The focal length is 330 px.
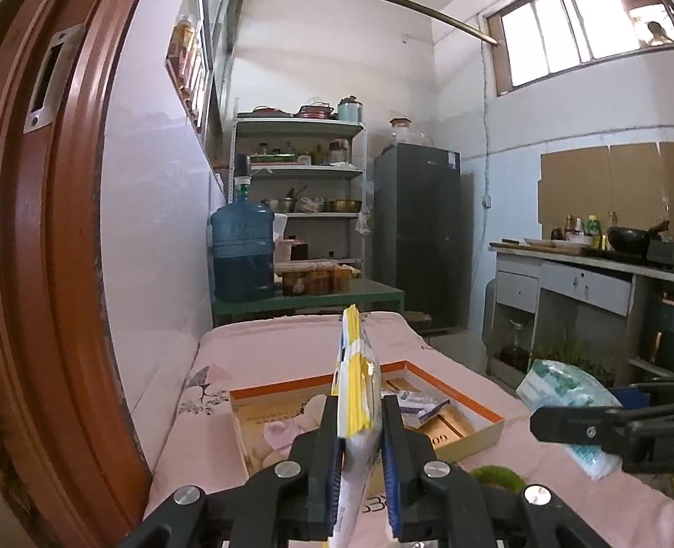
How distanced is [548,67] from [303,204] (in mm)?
2103

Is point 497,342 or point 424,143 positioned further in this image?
point 424,143

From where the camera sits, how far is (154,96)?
394 millimetres

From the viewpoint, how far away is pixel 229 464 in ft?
1.020

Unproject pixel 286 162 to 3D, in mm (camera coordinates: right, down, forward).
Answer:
(-379, -830, 2321)

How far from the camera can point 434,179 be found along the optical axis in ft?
7.783

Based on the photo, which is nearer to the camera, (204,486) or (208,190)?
(204,486)

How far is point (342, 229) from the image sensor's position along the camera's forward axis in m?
2.682

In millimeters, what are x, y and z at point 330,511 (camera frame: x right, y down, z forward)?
(-2, 52, 60)

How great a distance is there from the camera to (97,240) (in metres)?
0.259

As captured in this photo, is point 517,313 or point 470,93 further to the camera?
point 470,93

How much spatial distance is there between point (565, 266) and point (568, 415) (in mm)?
1362

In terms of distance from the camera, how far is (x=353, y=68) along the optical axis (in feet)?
8.609

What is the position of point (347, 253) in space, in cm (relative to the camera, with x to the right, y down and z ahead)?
(8.4, -17.0, 270.9)

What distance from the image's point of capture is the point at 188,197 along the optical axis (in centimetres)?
78.0

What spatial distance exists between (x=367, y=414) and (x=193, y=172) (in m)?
0.916

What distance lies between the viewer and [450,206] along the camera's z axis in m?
2.458

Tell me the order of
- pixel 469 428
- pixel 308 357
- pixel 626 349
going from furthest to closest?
pixel 626 349 > pixel 308 357 > pixel 469 428

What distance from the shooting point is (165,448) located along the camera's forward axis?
33.5 cm

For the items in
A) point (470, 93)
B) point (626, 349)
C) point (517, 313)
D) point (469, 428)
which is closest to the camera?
point (469, 428)

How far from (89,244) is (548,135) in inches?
92.99

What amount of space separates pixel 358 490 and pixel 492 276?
8.402 feet

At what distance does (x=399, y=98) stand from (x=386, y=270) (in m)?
1.688
